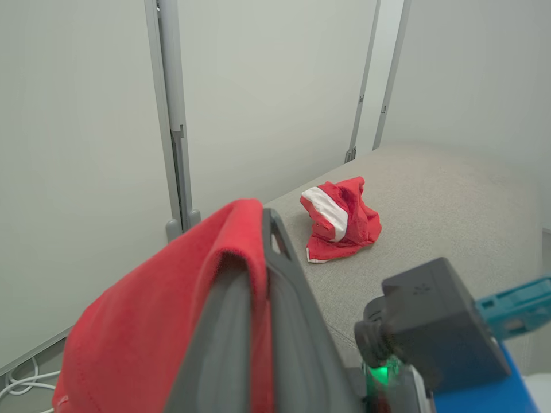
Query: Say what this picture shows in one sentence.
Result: A gripper holds red fabric near a gray surface where another crumpled red and white cloth lies, with pale panels behind.
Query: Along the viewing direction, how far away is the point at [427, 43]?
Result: about 1151 mm
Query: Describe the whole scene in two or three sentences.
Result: A dark gray gripper holds a piece of red cloth in the foreground, above a light gray surface with a crumpled red and white cloth on it. Plain whitish panels with gray metal posts stand behind the surface, and a white cable lies at the lower left. At the lower right are a dark boxy device, a glowing green light, and some blue and teal parts.
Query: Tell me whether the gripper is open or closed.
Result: The gripper looks closed on a piece of red cloth.
